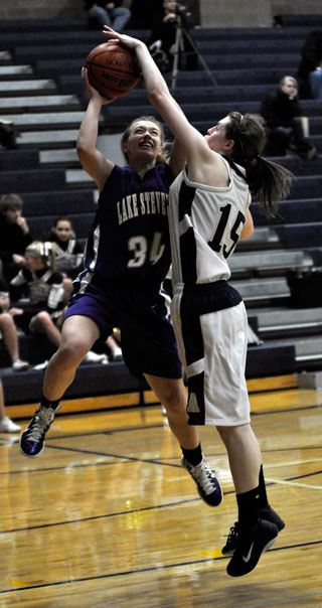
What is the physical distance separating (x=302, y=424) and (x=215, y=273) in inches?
222

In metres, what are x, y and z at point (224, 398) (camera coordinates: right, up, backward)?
(0.20, -0.30, -5.48)

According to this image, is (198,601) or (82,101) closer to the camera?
(198,601)

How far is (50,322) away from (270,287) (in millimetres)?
3576

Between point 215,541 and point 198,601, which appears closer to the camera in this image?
point 198,601

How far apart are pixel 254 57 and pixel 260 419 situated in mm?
9690

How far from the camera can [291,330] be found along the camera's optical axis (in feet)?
49.9

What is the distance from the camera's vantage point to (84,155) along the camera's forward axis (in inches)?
248

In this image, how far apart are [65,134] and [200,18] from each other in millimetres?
4558

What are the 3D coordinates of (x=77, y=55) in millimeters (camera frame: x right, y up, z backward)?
(-930, 2780, -19400)

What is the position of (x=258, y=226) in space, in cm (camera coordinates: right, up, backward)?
(94, 75, -1680)

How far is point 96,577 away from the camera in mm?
5856

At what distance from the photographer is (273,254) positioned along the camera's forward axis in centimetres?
1638

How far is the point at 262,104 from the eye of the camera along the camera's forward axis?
17435mm

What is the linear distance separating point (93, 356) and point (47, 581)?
732 cm

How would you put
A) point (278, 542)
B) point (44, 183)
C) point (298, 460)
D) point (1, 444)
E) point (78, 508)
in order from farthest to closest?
point (44, 183)
point (1, 444)
point (298, 460)
point (78, 508)
point (278, 542)

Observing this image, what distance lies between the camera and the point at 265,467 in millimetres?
8876

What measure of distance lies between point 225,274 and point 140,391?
24.7ft

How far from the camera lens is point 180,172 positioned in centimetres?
625

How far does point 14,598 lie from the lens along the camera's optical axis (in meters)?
5.51

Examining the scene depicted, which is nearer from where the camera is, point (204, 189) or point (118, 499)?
point (204, 189)

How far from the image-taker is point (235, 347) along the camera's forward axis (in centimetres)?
554

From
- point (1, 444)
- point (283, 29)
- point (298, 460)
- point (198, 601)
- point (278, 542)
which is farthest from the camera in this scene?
point (283, 29)
